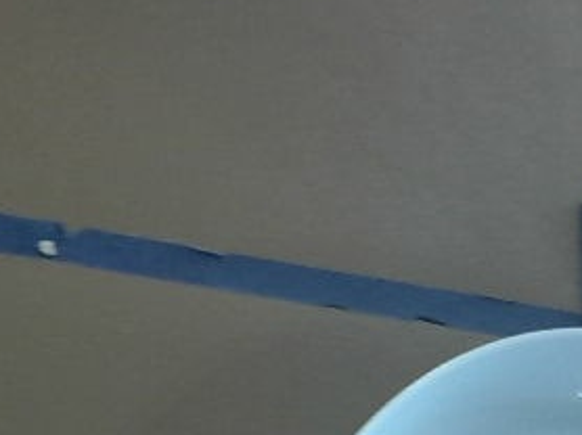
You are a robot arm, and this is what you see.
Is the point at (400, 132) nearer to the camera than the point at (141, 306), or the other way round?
the point at (141, 306)
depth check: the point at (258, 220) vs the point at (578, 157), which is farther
the point at (578, 157)
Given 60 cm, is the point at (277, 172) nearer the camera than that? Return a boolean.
true
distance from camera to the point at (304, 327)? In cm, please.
22.2 cm
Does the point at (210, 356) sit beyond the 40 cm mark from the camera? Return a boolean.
false
